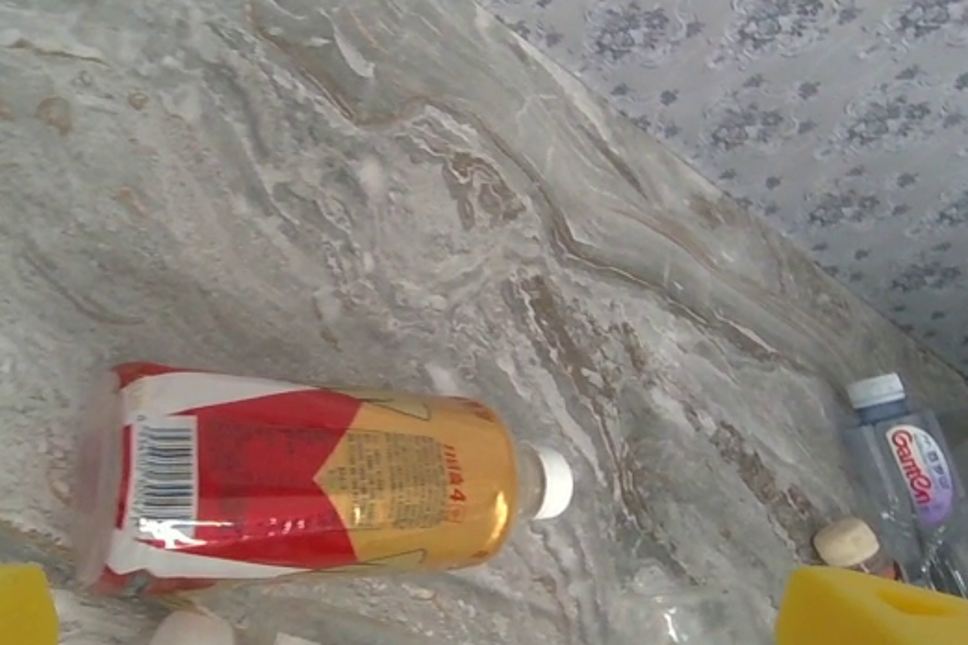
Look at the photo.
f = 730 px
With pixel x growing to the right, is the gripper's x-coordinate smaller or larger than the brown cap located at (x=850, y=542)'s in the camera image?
Smaller.

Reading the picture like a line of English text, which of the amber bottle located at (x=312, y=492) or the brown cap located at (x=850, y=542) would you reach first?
The amber bottle.

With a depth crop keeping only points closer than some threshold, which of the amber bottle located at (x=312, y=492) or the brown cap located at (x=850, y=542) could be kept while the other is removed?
The amber bottle.

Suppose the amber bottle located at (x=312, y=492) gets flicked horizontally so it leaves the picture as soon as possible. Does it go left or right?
Left.

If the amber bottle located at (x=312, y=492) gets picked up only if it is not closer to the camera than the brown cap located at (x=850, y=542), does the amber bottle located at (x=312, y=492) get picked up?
No.

